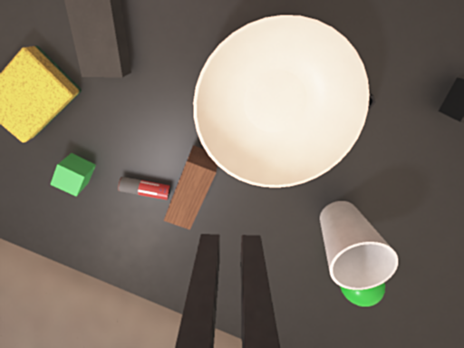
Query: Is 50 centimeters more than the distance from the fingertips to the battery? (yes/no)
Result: Yes
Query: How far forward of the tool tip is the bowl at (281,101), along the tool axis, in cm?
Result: 27.2 centimeters
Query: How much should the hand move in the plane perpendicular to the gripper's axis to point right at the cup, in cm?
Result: 17.5 centimeters right; 21.4 centimeters down
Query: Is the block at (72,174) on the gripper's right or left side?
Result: Left
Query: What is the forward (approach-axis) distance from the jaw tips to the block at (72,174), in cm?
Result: 24.6 centimeters
